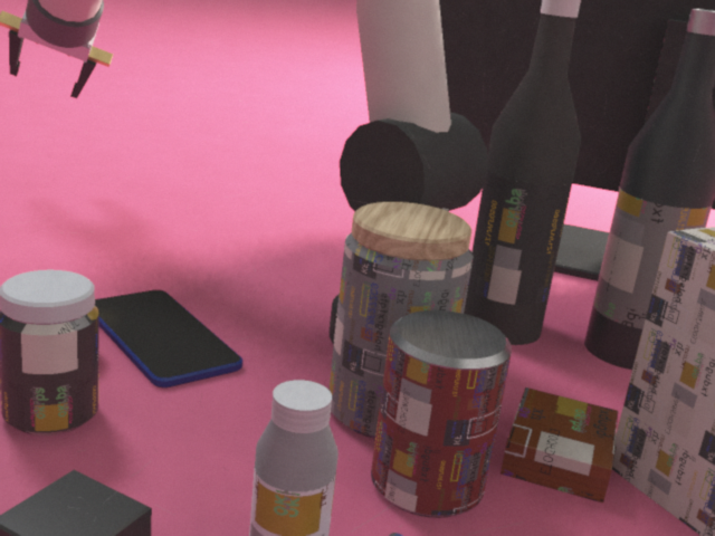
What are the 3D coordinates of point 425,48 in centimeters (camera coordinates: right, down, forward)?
(5.1, -16.6, 63.6)

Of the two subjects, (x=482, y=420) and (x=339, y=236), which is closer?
(x=482, y=420)

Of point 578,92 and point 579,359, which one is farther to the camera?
point 578,92

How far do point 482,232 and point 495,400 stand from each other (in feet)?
0.891

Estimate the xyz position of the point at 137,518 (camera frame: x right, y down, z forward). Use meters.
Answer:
(-0.107, 0.122, 0.410)

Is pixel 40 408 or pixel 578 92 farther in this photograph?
pixel 578 92

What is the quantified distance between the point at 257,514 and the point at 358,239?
0.196 m

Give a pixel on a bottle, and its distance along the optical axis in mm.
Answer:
(295, 465), 419 mm

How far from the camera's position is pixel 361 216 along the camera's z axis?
1.862 feet

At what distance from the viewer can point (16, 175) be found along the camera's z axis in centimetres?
106.6

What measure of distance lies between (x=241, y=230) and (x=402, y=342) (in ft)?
1.664

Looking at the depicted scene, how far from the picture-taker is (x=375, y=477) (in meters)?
0.531

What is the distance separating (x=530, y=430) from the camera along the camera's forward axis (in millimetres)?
573

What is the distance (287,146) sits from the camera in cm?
136.4

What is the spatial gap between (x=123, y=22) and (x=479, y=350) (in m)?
2.441

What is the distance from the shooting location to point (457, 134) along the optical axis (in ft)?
2.177

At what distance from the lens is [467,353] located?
0.485 meters

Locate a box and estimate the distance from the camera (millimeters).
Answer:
(562, 444), 561 millimeters

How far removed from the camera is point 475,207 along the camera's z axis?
45.59 inches

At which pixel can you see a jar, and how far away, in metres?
[48,352], 0.526 metres
